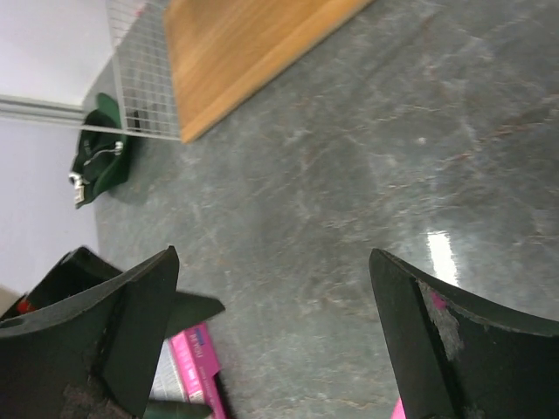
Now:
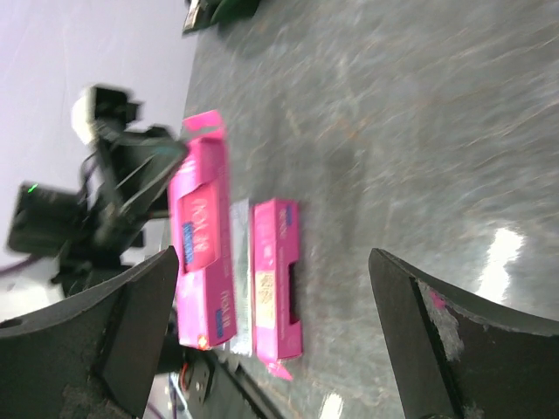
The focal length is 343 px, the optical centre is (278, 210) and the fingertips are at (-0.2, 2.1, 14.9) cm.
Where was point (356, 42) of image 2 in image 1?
[199, 192]
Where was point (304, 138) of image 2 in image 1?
[191, 269]
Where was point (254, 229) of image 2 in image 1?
[177, 358]
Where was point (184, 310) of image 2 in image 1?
out of view
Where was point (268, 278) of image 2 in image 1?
[199, 396]
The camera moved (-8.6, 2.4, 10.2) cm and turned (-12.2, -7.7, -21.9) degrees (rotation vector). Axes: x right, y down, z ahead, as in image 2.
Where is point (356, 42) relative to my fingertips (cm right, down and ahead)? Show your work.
Match in image 1: (199, 192)
Lens distortion: small
Corrected for the turn = (199, 192) rotated by (12.2, 7.7, 21.9) degrees = (270, 99)
Disparity in x = 270 - 356 = -86 px
Pixels from centre = 270 - 278 = -8 px
Depth = (focal length × move right - pixels from centre × move ahead) / disparity = (343 × (-8.6) - (-8) × 10.2) / (-86) = (-2949.8 - (-81.6)) / (-86) = -2868.2 / (-86) = 33.4 cm
Right of the camera ≈ 7.8 cm
Down from the camera ≈ -16.6 cm
From the fingertips = (right, down, depth) - fingertips = (7.8, -16.6, 33.4) - (-0.2, 2.1, 14.9) = (8.0, -18.7, 18.5) cm
Between the fingers? no
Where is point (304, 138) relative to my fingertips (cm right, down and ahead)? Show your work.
Match in image 1: (191, 269)
Lens distortion: small
Corrected for the turn = (191, 269) rotated by (12.2, 7.7, 21.9) degrees = (237, 170)
Disparity in x = 237 - 304 = -67 px
Pixels from centre = 237 - 278 = -41 px
Depth = (focal length × move right - pixels from centre × move ahead) / disparity = (343 × (-8.6) - (-41) × 10.2) / (-67) = (-2949.8 - (-418.2)) / (-67) = -2531.6 / (-67) = 37.8 cm
Right of the camera = (x - centre x) × depth / focal length = (304 - 278) × 37.8 / 343 = 2.9 cm
Down from the camera = (y - centre y) × depth / focal length = (138 - 210) × 37.8 / 343 = -7.9 cm
From the fingertips = (right, down, depth) - fingertips = (2.9, -7.9, 37.8) - (-0.2, 2.1, 14.9) = (3.1, -10.0, 22.9) cm
Between the fingers? no
